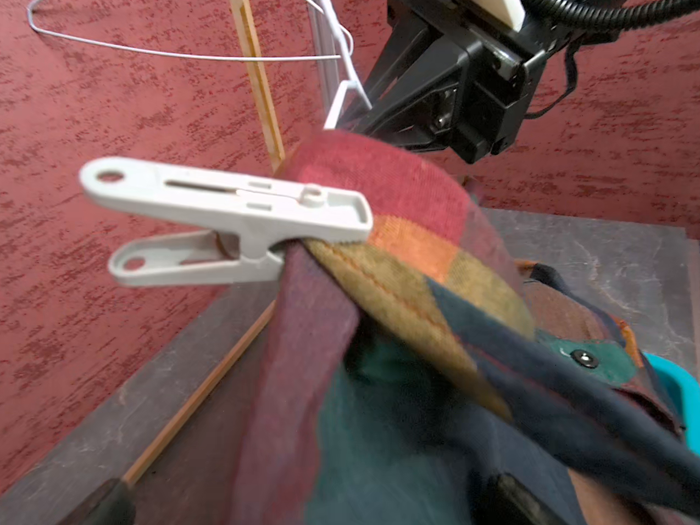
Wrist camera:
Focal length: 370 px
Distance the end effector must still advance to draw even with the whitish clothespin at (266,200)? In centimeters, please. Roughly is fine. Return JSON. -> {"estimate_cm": 1}
